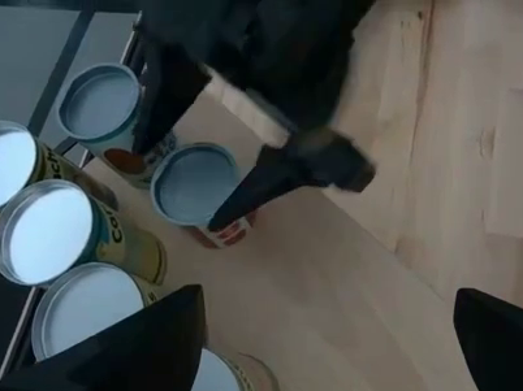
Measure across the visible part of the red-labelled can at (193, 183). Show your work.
Real span ≈ 8.0 cm
Edges: (180, 148), (219, 247)
Span in pixels = √((219 - 180)² + (247 - 148)²) = 106 px
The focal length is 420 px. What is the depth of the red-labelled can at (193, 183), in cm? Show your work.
Distance = focal length × real span / span in pixels = 420 × 8.0 / 106 = 31.7 cm
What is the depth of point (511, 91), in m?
0.502
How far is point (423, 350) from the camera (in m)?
0.291
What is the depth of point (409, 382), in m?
0.286
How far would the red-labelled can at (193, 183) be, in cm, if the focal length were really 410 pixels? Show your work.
Distance = focal length × real span / span in pixels = 410 × 8.0 / 106 = 30.9 cm
